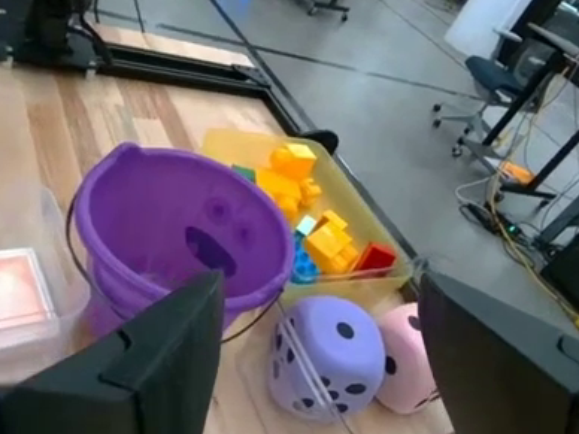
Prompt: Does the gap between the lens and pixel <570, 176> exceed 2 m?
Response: yes

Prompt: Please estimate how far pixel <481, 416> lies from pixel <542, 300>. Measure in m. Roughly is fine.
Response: Around 2.9 m, point to point.

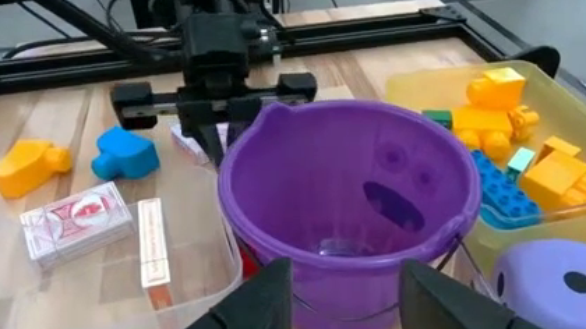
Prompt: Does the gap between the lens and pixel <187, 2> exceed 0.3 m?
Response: yes

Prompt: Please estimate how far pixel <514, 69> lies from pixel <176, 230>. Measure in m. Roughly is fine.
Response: Around 0.4 m, point to point.

